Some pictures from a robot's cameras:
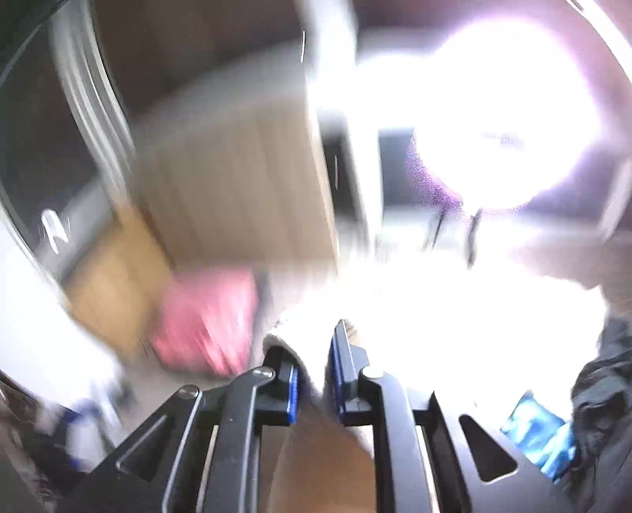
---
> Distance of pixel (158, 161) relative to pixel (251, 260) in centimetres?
Approx. 39.1 centimetres
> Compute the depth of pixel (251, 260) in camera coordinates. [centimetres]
Approx. 64.6 centimetres
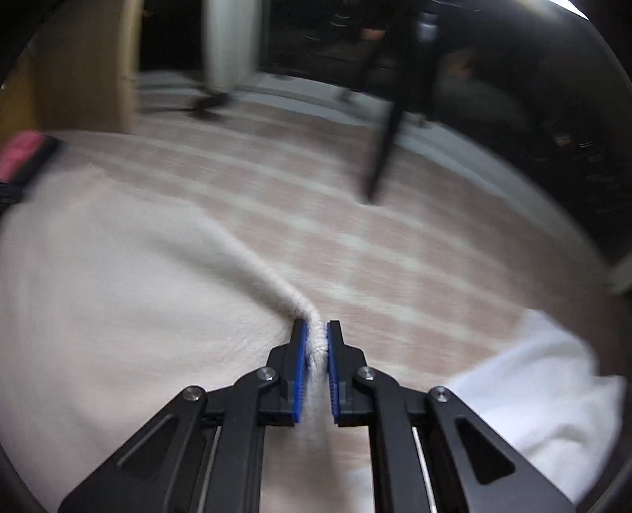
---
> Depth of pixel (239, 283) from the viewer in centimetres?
Approx. 15.1 centimetres
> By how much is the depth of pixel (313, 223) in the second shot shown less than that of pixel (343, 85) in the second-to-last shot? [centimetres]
15.4 centimetres
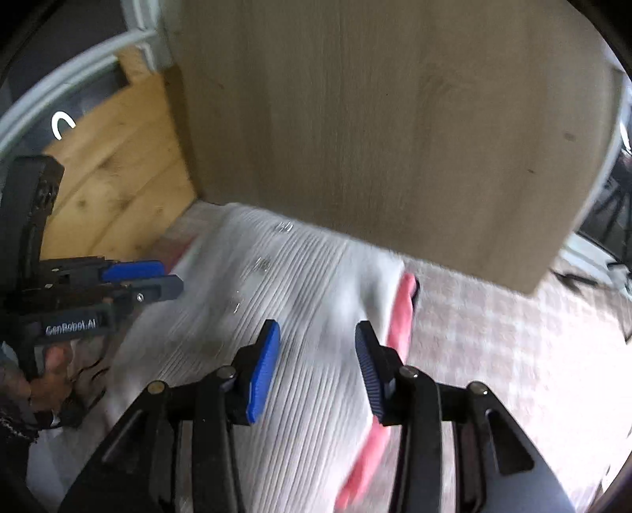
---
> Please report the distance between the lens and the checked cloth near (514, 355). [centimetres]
Approx. 17.2 centimetres
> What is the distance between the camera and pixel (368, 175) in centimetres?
Approx. 24.5 centimetres
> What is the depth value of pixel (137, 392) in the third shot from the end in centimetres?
Approx. 44.1 centimetres
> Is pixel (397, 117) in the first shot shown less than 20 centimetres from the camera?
No
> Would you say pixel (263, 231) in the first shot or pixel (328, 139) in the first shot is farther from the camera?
Pixel (263, 231) in the first shot
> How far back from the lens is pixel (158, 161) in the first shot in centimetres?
Approx. 50.8 centimetres
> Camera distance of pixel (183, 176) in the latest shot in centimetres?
Approx. 36.8 centimetres
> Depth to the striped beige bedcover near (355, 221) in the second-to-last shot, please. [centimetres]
Approx. 21.8 centimetres
